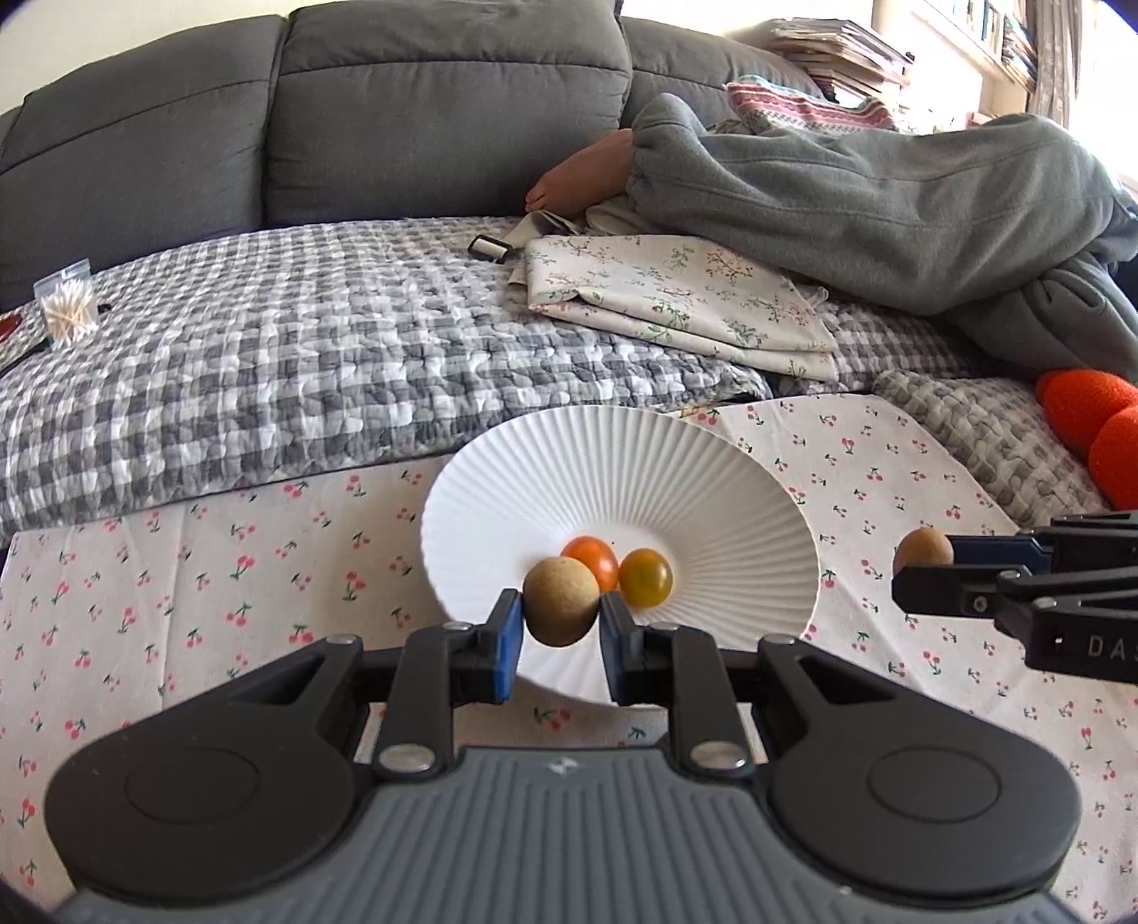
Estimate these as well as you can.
If the camera swivels sideways, in which direction, left or right, is the cherry-print cloth at <213, 569> lost before it is ever centred?
Options: left | right
right
Judging sizes from this photo as if everything were the same distance away, would you overestimate or underestimate the size of the yellow-green tomato at <646, 578> relative to the brown round fruit at <561, 601>?
Options: underestimate | overestimate
underestimate
To back away from the cherry-print cloth at <213, 569>, should the gripper move toward the left or right side of the image?
Options: left | right
right
